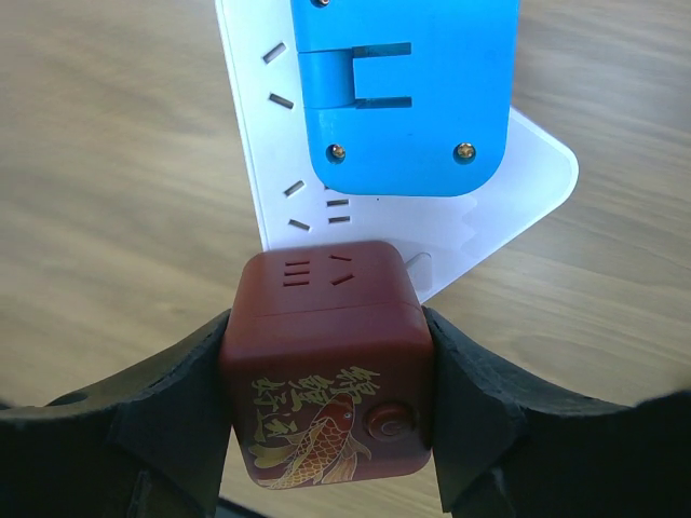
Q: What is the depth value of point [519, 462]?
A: That's 62 mm.
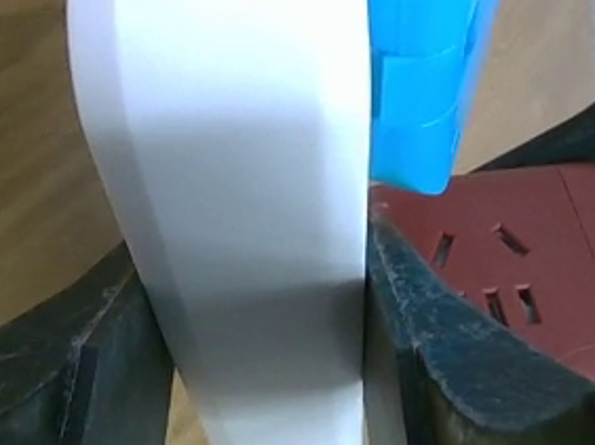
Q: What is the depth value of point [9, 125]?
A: That's 190 mm.
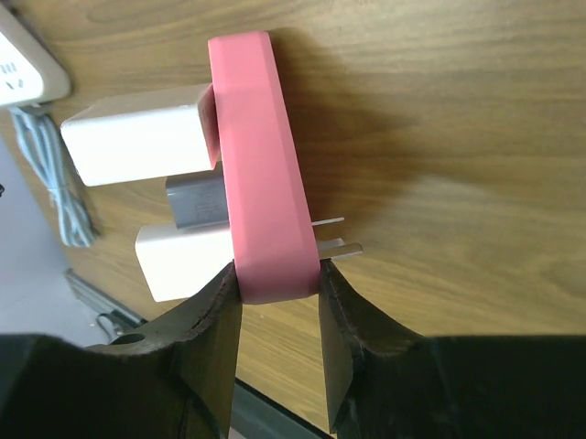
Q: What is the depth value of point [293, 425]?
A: That's 400 mm.
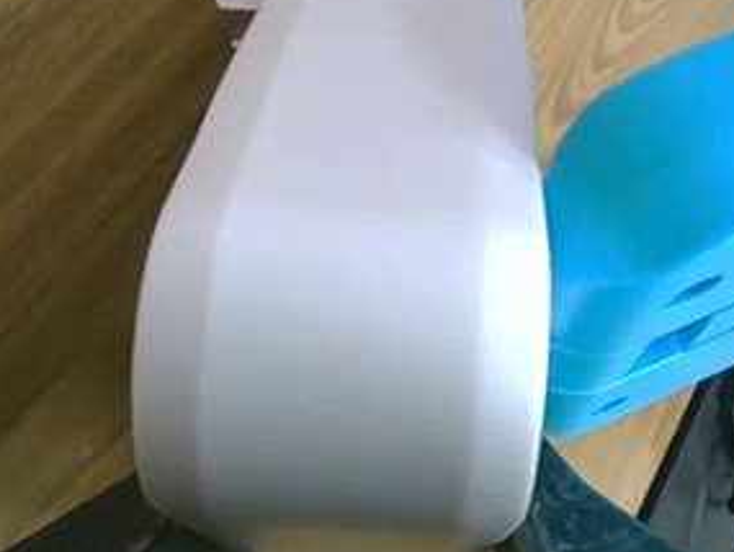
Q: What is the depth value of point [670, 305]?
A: That's 89 mm.
